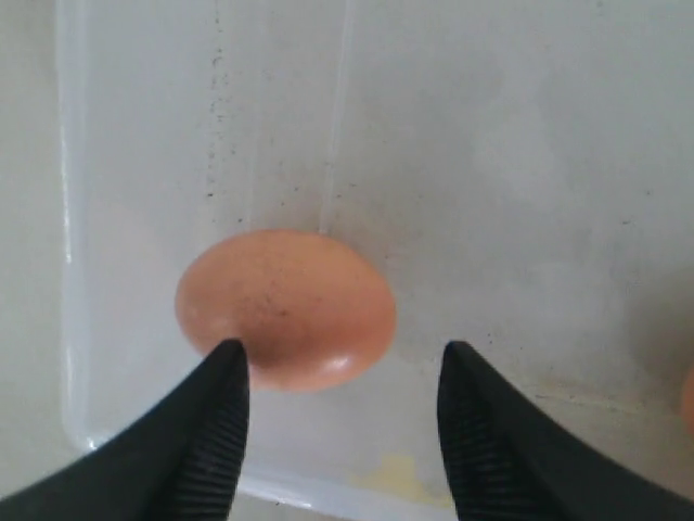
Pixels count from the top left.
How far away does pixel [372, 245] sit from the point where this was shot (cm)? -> Estimated at 16.0 cm.
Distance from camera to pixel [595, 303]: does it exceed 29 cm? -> No
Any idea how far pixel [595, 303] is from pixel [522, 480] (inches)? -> Around 3.7 in, point to point.
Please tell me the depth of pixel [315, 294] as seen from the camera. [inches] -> Approximately 4.9 in.
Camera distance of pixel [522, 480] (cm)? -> The camera is 7.4 cm from pixel [522, 480].
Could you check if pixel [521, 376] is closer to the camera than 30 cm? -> Yes
